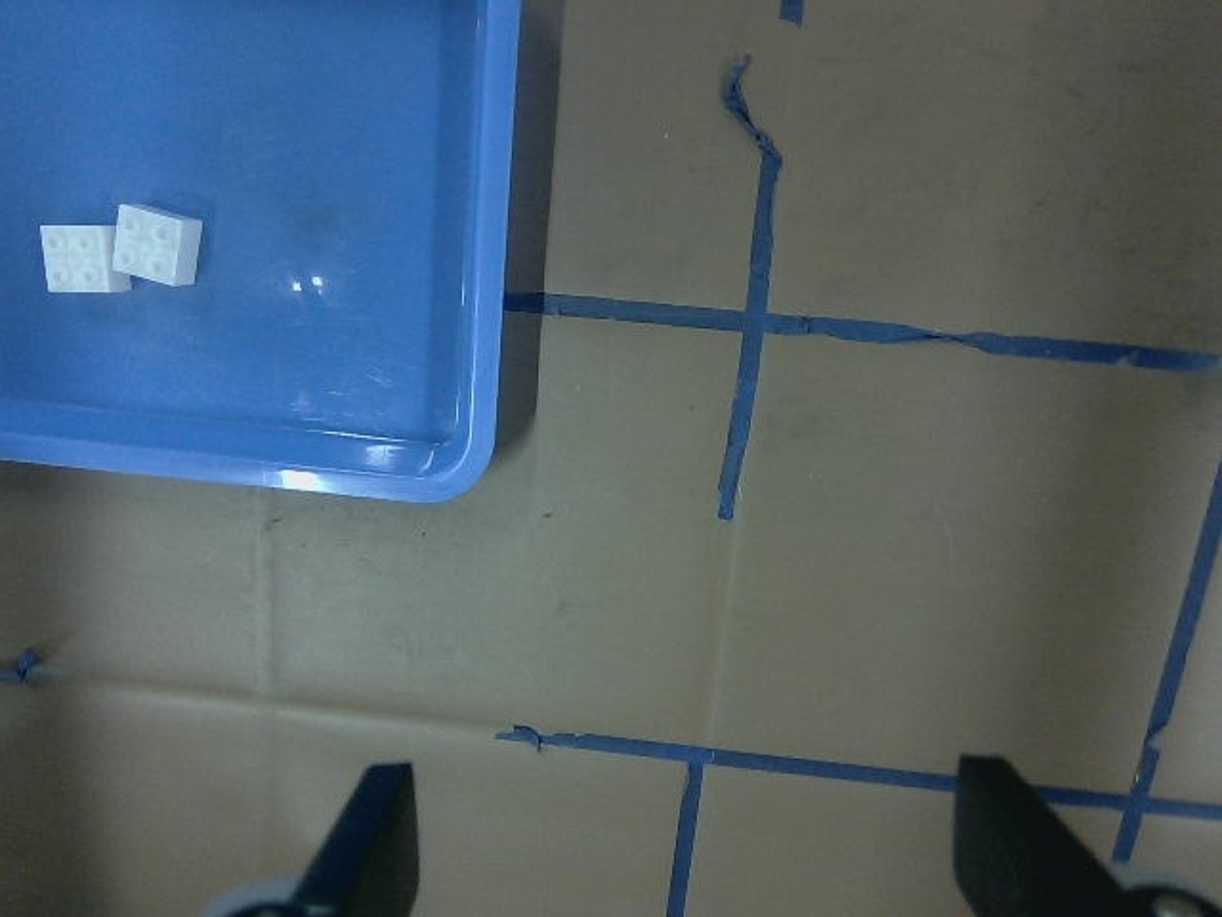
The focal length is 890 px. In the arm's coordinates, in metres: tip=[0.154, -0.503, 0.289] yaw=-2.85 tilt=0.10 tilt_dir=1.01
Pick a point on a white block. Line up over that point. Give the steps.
White block: pixel (155, 239)
Spot straight below the gripper: (683, 468)
Offset right in the image ~ -0.251 m
Offset up in the image ~ 0.118 m
Image right, in the arm's axes = (cos(yaw), sin(yaw)) = (cos(-2.85), sin(-2.85)) = (-0.958, -0.287)
Image up, in the arm's axes = (-sin(yaw), cos(yaw)) = (0.287, -0.958)
Move = offset right * image right + offset up * image up = -0.251 * (-0.958, -0.287) + 0.118 * (0.287, -0.958) = (0.274, -0.041) m
Target = tip + move = (0.154, -0.503) + (0.274, -0.041) = (0.428, -0.544) m
Length of the move = sqrt(0.274**2 + (-0.041)**2) = 0.277 m
Lined up already (within 0.02 m)? 0.277 >= 0.02, so no
